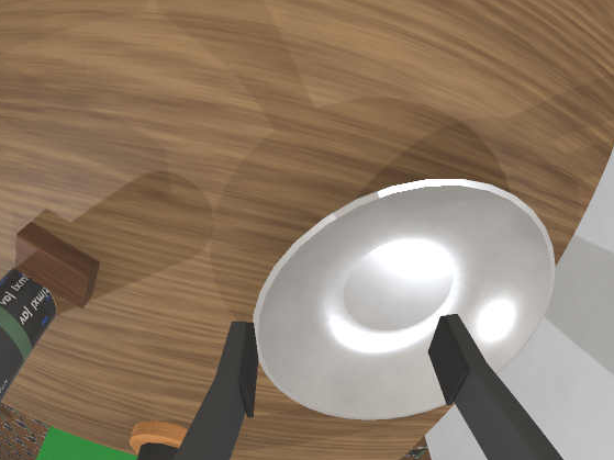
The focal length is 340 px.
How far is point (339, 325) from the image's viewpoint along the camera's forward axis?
219 mm

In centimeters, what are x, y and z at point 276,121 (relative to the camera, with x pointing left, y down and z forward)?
(1.5, -5.3, 16.1)

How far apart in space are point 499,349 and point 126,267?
255mm

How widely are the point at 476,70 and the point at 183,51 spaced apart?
0.147 meters

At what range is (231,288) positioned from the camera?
0.207 m

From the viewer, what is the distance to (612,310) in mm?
234

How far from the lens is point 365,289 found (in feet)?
0.676

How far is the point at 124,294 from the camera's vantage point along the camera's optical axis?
0.685 ft

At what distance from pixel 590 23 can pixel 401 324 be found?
0.238 meters

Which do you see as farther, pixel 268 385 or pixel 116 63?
pixel 268 385

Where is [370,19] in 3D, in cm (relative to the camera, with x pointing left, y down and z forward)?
(-3.0, -9.9, 13.8)

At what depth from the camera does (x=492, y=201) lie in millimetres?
149

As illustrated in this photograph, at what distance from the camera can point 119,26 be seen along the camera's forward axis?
0.434 ft

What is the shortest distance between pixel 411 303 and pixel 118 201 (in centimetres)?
19.3

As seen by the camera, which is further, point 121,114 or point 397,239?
point 397,239

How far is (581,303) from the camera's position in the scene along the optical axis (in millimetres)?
276

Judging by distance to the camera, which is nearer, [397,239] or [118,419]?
[397,239]

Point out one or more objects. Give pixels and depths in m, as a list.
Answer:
- block [56, 265]: 0.174 m
- bowl [395, 292]: 0.209 m
